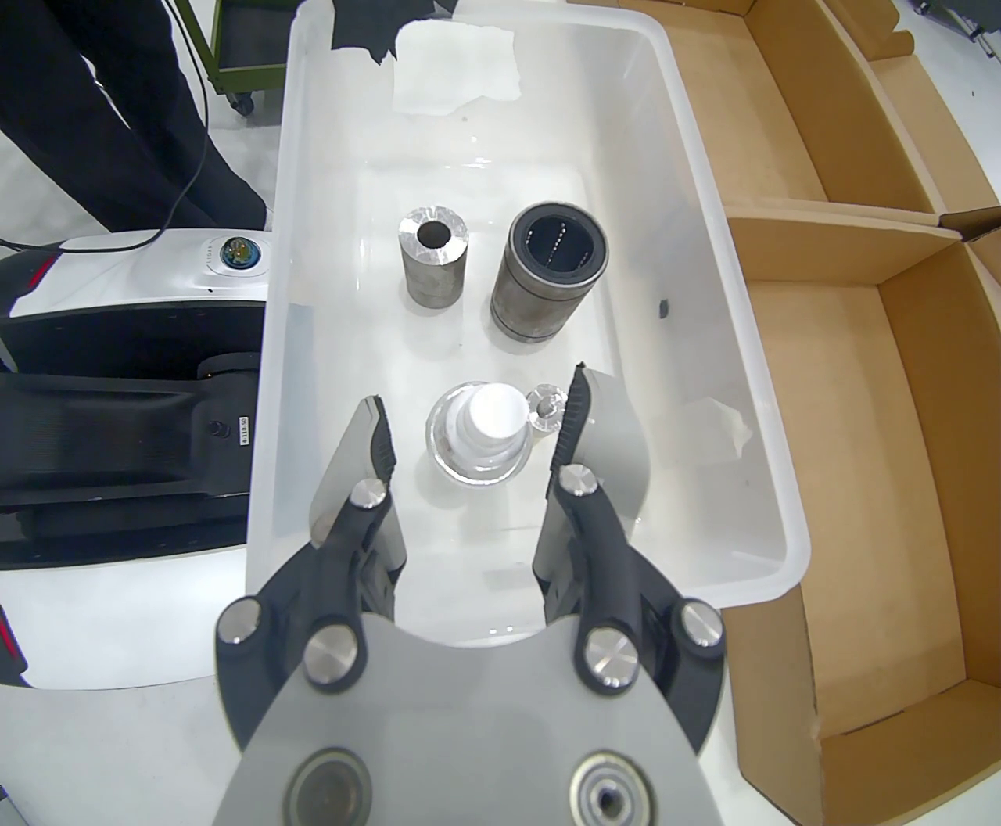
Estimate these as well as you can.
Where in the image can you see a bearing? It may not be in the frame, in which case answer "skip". (547, 274)
